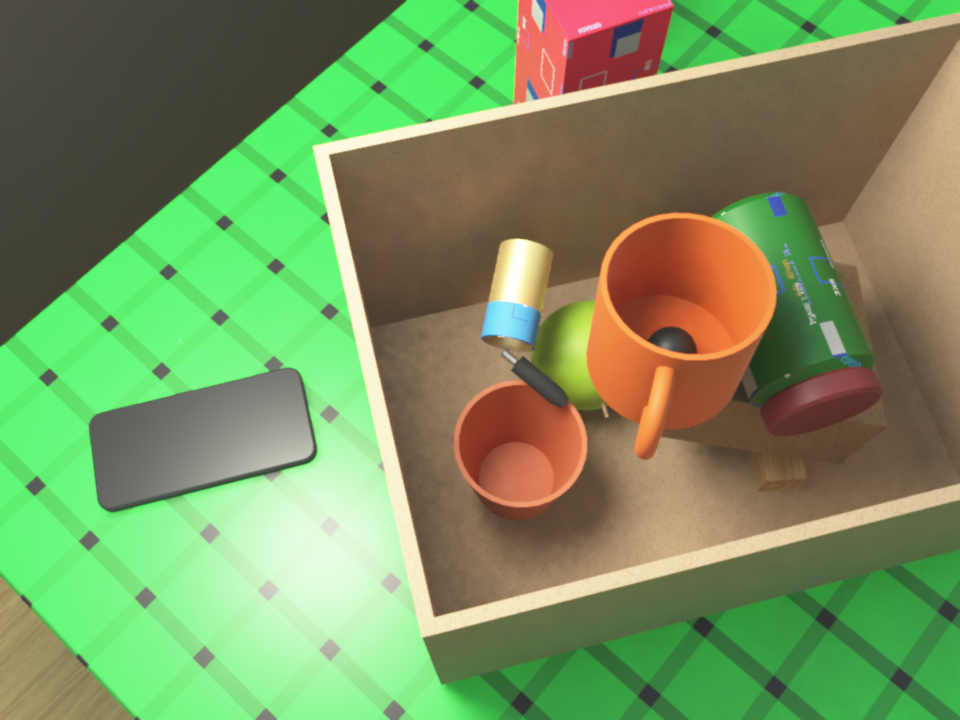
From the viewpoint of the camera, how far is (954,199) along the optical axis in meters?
0.61

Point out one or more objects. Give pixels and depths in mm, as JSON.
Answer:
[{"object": "phone", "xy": [201, 439], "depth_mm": 687}, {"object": "jar", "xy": [805, 326], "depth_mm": 539}]

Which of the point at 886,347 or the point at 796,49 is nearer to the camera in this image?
the point at 796,49

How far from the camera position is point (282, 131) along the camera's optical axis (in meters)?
0.80

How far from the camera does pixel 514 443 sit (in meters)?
0.69

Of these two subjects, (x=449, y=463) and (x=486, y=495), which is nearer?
(x=486, y=495)

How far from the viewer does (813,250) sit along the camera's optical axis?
0.56 m

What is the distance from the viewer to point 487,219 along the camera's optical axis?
2.057 ft

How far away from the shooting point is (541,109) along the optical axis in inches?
21.14

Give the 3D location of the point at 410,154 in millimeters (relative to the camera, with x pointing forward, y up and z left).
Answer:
(544, 112, 38)

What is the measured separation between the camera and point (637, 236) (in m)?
0.52

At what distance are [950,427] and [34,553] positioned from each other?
621 mm

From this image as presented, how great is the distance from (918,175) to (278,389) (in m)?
0.45

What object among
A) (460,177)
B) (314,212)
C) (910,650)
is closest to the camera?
(460,177)

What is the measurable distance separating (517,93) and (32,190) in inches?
23.30

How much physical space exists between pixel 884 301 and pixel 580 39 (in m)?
0.31

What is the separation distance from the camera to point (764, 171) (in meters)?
0.66

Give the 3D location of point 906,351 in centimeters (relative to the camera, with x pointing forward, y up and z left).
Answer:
(71.1, 0.6, -30.3)
